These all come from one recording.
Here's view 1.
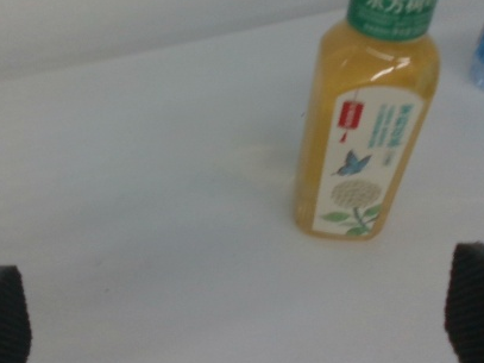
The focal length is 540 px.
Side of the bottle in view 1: right.
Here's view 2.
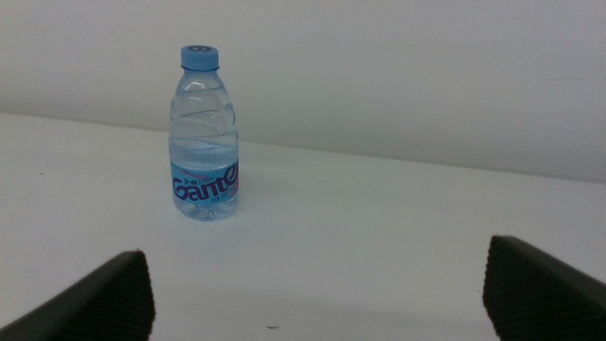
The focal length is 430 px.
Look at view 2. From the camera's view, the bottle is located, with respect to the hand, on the left.
